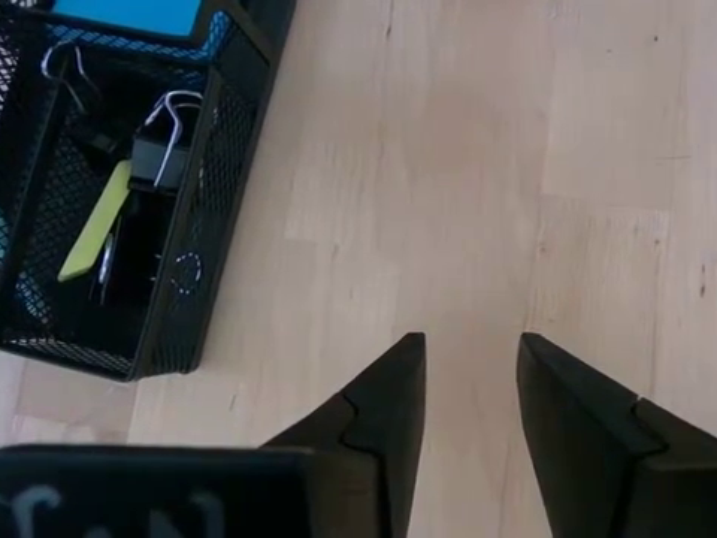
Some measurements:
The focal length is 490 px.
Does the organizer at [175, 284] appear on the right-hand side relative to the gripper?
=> no
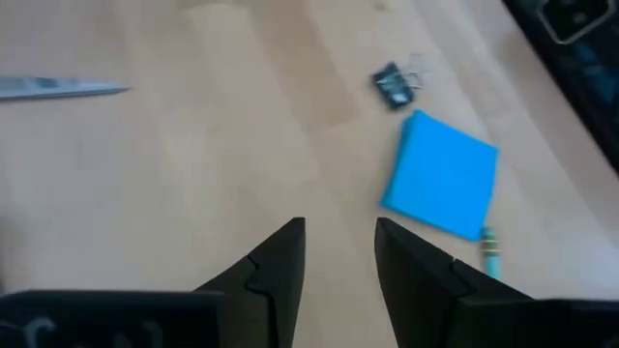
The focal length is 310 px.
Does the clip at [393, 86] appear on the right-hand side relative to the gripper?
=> yes
